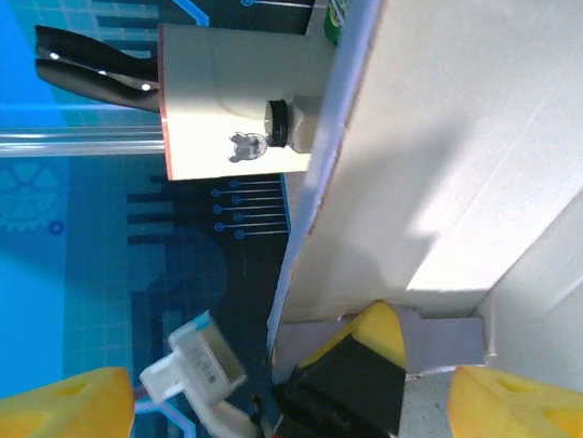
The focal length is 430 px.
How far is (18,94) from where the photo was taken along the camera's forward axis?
27.81 inches

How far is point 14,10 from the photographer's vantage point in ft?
1.867

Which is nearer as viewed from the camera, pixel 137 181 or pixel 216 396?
pixel 216 396

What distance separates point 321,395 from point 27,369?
653 mm

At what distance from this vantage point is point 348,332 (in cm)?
22.8

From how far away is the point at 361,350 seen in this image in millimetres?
221

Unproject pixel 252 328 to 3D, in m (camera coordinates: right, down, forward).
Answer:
(-0.072, 0.200, 0.769)

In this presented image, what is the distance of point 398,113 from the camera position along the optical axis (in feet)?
0.465

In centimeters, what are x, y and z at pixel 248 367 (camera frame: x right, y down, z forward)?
(-7.7, 26.3, 74.1)

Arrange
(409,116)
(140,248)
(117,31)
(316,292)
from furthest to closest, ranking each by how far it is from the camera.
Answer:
1. (140,248)
2. (117,31)
3. (316,292)
4. (409,116)

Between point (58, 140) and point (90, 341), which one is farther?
point (58, 140)

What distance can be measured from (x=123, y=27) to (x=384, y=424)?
2.085ft

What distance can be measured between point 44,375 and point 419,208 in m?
0.714

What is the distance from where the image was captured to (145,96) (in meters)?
0.449

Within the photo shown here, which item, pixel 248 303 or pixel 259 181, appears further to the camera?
pixel 259 181

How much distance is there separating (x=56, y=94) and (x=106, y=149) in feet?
0.444

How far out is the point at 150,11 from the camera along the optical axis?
1.986ft

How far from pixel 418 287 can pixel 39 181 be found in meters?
0.782

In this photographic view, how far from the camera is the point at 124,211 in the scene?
0.800 meters

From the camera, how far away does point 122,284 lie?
74.9 centimetres

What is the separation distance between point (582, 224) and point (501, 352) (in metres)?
0.098

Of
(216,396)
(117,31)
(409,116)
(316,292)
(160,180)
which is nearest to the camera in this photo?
(409,116)

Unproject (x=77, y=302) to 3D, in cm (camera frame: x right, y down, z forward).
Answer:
(-37.3, 14.5, 72.2)
